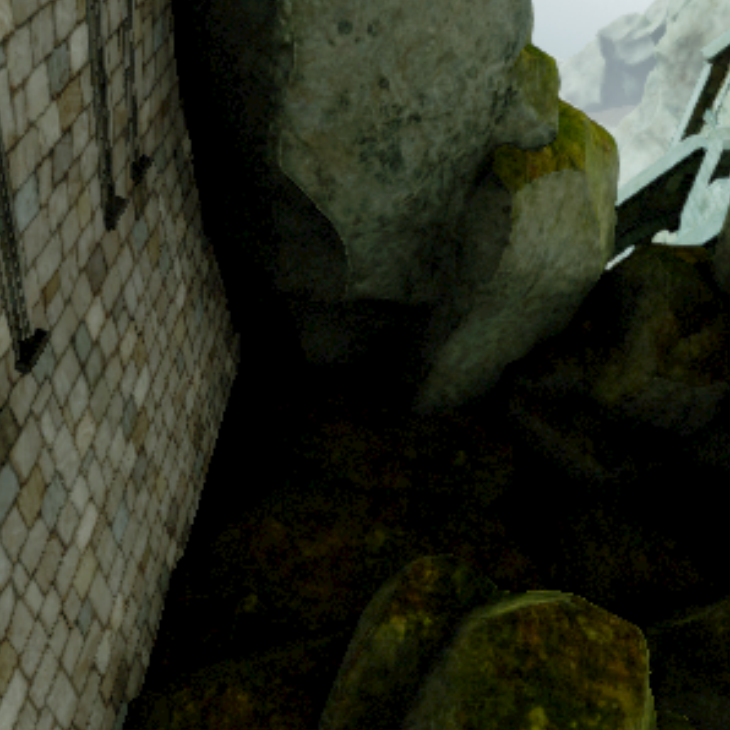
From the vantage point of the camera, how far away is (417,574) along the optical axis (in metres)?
8.65

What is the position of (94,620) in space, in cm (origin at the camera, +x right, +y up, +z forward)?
(-265, -262, 850)

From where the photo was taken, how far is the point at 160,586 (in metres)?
10.6

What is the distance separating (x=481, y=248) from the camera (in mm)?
10646

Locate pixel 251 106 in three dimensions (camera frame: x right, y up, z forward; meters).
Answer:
(-1.15, 2.82, 9.12)

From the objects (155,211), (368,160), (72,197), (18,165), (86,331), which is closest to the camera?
(18,165)

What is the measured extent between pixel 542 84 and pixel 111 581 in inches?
310

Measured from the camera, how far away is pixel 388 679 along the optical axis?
8.15m

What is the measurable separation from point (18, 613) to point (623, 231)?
70.4ft

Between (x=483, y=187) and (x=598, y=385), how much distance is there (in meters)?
4.33

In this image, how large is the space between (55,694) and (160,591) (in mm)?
2921

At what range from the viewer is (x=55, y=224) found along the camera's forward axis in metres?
7.33

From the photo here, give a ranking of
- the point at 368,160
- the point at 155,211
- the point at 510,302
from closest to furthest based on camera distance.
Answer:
the point at 368,160, the point at 155,211, the point at 510,302

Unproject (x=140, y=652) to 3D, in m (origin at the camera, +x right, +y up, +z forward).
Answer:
(-2.56, -3.44, 9.83)

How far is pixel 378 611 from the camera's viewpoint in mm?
8462

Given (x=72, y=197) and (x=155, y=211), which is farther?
(x=155, y=211)

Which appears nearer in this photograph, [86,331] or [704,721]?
[86,331]

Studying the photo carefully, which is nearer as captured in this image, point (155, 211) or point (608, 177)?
point (155, 211)

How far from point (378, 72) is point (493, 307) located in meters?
3.91

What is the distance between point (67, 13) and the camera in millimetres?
6923

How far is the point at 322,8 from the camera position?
816cm

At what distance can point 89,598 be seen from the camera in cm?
839

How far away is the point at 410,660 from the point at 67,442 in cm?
395
